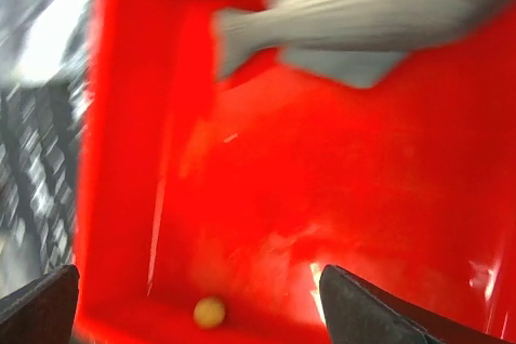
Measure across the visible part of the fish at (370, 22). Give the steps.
Actual size ~ 17.1 cm
Edge pixels: (213, 22), (483, 22)
Size in the image = 483 - 213 = 270 px
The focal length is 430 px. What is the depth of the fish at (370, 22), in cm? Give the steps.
Distance from the camera = focal length * actual size / size in the image = 430 * 17.1 / 270 = 27.2 cm
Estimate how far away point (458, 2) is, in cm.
21.4
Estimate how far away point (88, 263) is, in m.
0.322
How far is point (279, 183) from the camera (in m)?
0.310
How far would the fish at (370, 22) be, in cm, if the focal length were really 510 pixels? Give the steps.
Distance from the camera = focal length * actual size / size in the image = 510 * 17.1 / 270 = 32.3 cm
